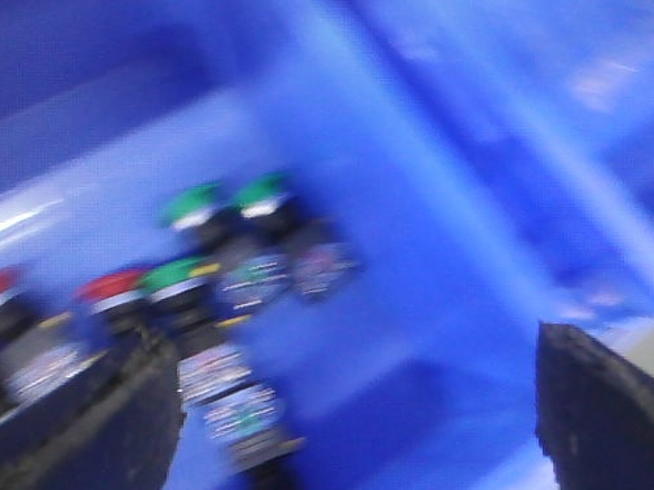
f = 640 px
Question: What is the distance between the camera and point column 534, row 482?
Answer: Approx. 0.22m.

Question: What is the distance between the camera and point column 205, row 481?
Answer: Approx. 0.35m.

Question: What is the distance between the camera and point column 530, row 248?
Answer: Approx. 0.29m.

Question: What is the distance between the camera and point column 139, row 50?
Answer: Approx. 0.41m.

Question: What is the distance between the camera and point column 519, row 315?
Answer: Approx. 0.24m.

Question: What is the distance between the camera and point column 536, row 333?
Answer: Approx. 0.24m.

